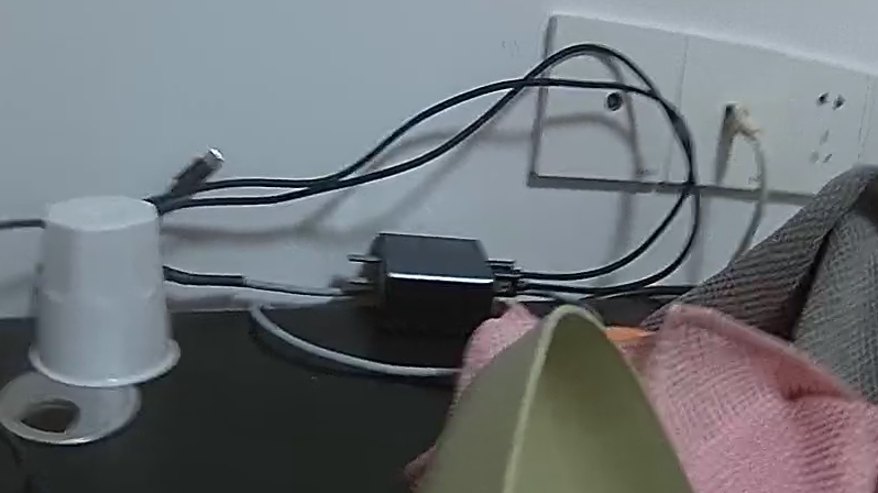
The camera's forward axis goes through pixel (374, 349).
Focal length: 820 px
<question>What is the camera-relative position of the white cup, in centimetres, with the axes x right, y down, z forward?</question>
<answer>-11.1, -0.7, 33.1</answer>
